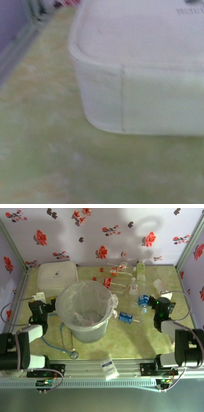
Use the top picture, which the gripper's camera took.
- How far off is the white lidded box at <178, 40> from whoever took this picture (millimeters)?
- 195 mm
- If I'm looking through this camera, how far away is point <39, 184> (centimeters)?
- 21.5 cm
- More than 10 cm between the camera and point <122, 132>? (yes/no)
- yes
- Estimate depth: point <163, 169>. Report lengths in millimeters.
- 214 mm
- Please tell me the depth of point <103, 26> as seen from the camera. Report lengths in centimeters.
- 21.6 cm
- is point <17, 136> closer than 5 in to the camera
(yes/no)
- no
